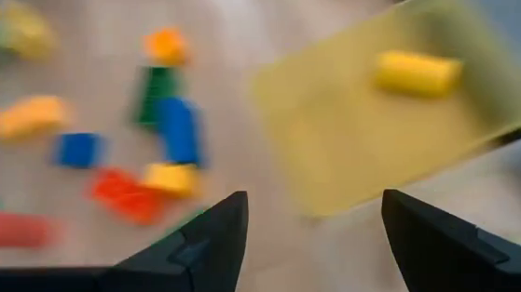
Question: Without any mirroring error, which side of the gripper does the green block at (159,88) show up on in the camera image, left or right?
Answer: left

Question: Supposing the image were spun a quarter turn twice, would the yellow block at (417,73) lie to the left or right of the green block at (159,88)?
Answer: left

